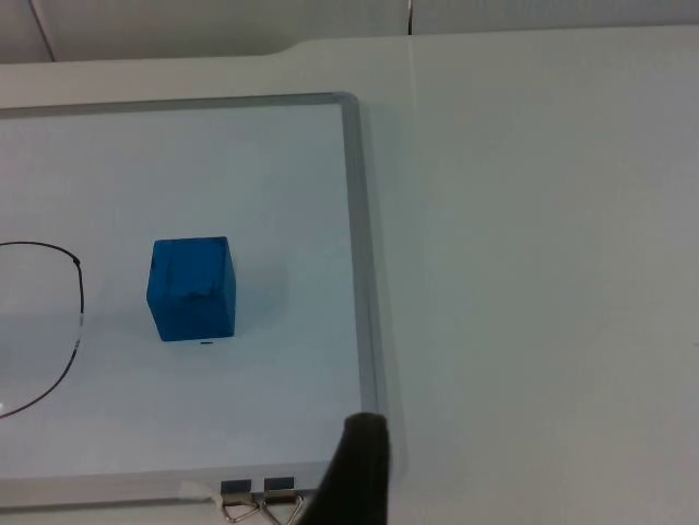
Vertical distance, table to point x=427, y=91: 0.0 centimetres
